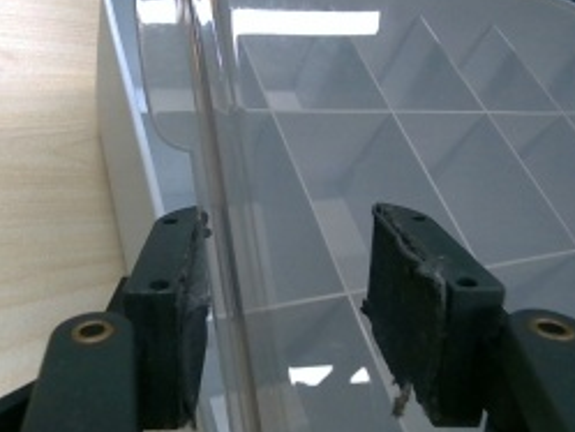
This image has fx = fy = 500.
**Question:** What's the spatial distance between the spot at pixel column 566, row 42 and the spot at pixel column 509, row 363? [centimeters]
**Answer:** 29.8 centimeters

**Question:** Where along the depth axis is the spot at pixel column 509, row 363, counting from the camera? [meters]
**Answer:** 0.069 meters

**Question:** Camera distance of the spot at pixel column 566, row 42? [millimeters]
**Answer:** 305 millimeters

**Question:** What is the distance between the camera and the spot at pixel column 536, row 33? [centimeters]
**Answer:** 30.3 centimeters

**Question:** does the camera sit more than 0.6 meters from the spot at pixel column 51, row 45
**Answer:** no

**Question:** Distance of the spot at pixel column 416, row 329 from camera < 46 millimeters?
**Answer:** no

